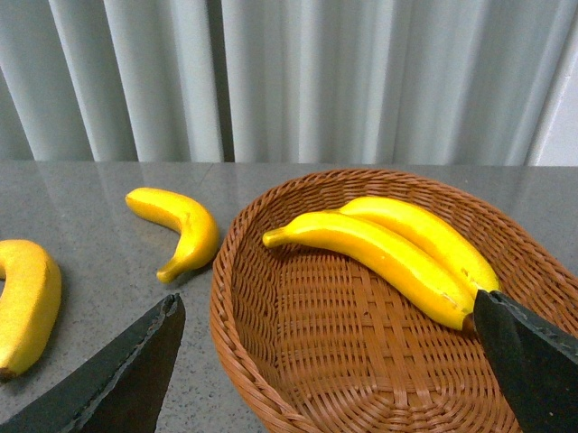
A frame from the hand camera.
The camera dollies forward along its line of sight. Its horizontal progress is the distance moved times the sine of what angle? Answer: 61°
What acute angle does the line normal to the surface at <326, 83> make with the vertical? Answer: 88°
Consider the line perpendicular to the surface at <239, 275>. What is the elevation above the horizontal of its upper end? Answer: 25°
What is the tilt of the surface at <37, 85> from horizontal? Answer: 89°
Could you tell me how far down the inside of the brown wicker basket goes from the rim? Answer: 5.8cm
